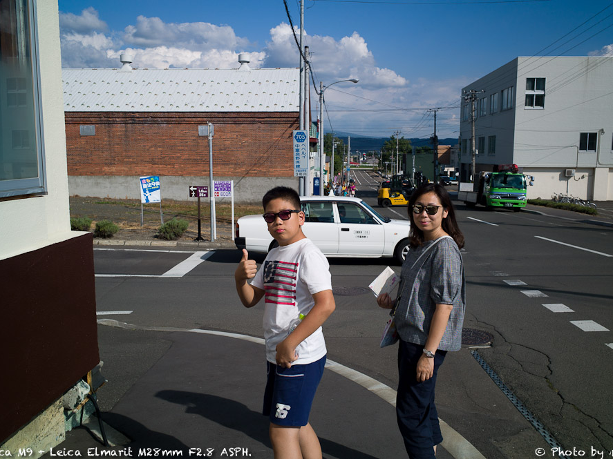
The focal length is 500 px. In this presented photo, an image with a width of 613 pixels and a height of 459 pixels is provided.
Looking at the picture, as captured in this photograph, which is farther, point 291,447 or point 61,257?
point 61,257

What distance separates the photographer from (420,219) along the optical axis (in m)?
3.03

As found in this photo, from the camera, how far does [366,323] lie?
6.88m

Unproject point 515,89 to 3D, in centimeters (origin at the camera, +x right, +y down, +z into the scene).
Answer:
(1927, -1295, 4592)

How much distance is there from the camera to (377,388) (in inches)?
176

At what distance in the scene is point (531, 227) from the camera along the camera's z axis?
1991 cm

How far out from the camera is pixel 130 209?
1009 inches

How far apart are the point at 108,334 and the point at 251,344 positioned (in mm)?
1711

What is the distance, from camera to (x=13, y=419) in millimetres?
2857

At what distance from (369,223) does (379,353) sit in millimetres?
5787

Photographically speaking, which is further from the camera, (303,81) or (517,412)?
(303,81)

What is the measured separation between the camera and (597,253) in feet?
41.7

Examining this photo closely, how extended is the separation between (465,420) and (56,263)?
3282 millimetres

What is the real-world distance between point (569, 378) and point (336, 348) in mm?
2441

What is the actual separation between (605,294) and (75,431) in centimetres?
817

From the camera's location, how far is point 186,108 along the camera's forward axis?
3259 cm

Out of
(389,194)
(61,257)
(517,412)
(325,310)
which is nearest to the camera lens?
(325,310)

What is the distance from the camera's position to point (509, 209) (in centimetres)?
3413

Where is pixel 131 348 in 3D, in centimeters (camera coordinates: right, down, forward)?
(-186, 128, 543)

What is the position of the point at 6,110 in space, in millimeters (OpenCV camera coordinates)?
(-1767, -701, 3023)

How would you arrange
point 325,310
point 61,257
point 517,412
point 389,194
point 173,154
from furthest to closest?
point 389,194, point 173,154, point 517,412, point 61,257, point 325,310

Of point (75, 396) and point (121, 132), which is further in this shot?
point (121, 132)

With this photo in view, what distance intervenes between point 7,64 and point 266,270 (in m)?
1.99
